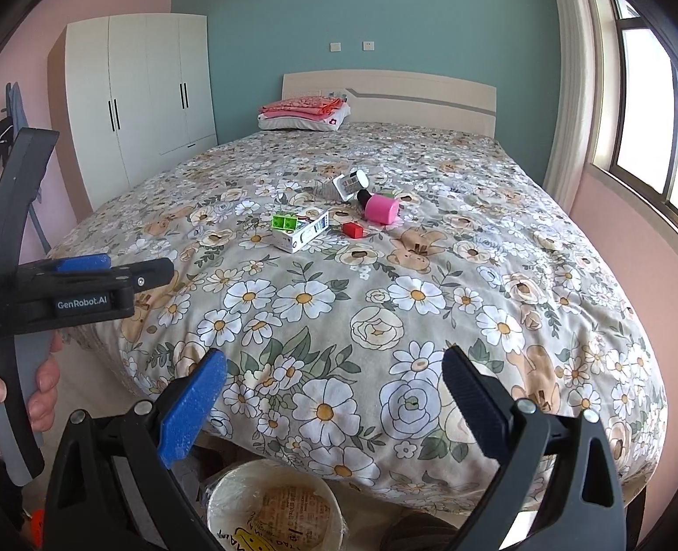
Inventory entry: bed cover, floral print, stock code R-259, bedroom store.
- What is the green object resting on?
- A white box-like object
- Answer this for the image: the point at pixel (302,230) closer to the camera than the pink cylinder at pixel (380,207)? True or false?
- True
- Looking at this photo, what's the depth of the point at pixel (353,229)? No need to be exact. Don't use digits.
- Fifty-one centimetres
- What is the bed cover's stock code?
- R-259
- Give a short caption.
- Small objects on a floral bedspread
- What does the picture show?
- A bedroom where gripper jaws face a bed with a floral cover and a few small colorful objects scattered on it.
